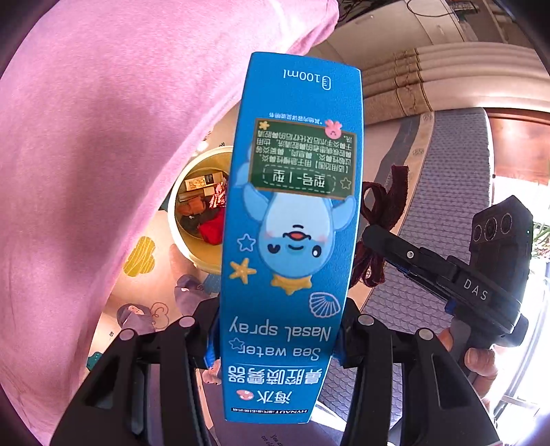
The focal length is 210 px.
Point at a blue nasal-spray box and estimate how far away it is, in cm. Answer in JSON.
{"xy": [296, 164], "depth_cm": 6.8}
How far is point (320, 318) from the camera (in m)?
0.073
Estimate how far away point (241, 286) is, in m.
0.070
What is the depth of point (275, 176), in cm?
6.7
